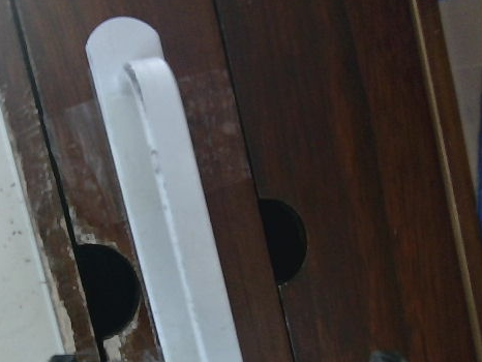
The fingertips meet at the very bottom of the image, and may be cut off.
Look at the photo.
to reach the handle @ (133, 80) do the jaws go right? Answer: no
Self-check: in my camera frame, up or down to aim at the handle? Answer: up
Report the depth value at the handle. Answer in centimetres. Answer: 16.0 cm
